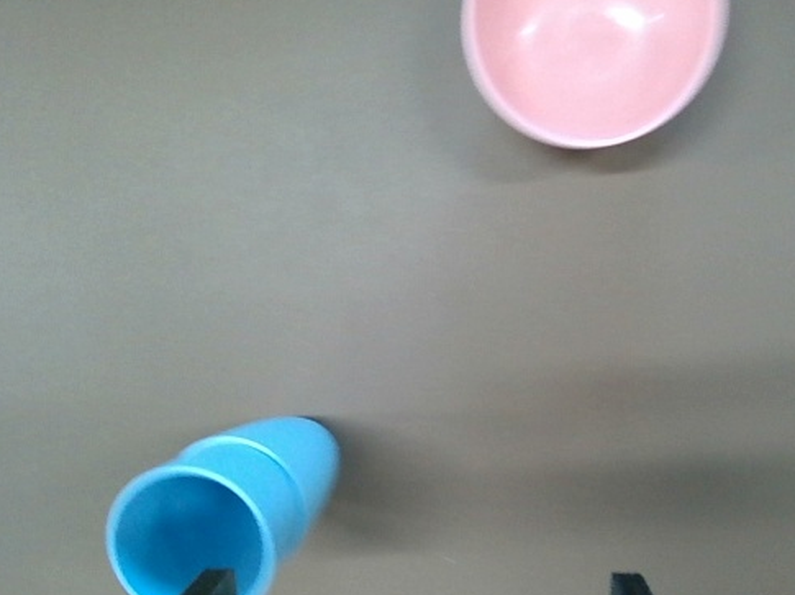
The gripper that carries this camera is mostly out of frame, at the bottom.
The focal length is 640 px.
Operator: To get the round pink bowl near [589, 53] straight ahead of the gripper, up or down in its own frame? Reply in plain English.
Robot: For pointing at the round pink bowl near [589, 53], the required vertical shift in the gripper's frame is up.
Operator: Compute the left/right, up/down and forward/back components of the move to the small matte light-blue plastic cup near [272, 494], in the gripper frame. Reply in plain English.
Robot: The TCP reaches the small matte light-blue plastic cup near [272, 494] after a tool-frame translation of 8.3 cm left, 2.2 cm down and 14.0 cm forward.
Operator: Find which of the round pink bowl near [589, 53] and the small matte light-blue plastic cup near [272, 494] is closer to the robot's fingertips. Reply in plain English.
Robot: The jaws are nearer to one of the round pink bowl and the small matte light-blue plastic cup, namely the small matte light-blue plastic cup.
